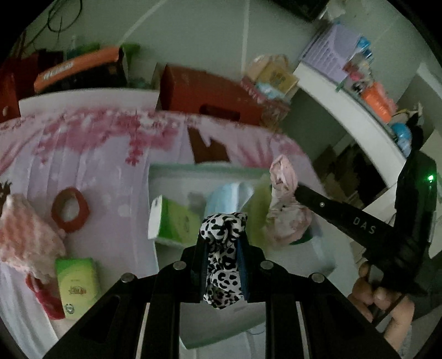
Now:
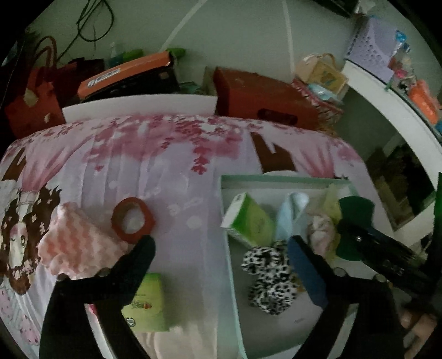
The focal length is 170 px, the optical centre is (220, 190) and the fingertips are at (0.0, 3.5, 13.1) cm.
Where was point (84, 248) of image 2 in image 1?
[27, 236]
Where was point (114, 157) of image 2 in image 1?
[58, 150]
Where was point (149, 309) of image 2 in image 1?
[84, 294]
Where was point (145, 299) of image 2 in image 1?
[80, 284]
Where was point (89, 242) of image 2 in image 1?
[32, 230]
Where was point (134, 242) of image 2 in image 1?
[70, 230]
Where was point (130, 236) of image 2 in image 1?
[67, 224]
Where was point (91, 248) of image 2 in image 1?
[33, 235]
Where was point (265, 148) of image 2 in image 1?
[200, 141]
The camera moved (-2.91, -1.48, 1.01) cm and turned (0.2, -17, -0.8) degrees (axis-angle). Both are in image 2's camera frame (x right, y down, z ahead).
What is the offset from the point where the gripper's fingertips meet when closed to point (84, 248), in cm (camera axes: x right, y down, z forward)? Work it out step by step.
Match in image 1: (27, 236)
Lens distortion: too large to triangulate
Estimated depth ≈ 12.9 cm
Right of the camera ≈ -14.4 cm
Down from the camera ≈ 6.2 cm
From the fingertips = (right, down, depth) - fingertips = (-14.4, 6.2, 12.9) - (0.0, 3.5, 13.1) = (-14.4, 2.7, -0.2) cm
Between the fingers? no
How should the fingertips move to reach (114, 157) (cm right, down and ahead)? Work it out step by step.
Match in image 1: (58, 150)
Lens distortion: too large to triangulate
Estimated depth ≈ 24.1 cm
Right of the camera ≈ -17.6 cm
Down from the camera ≈ -5.4 cm
From the fingertips = (right, down, depth) - fingertips = (-17.6, -5.4, 24.1) - (0.0, 3.5, 13.1) = (-17.6, -8.9, 11.0) cm
Between the fingers? no
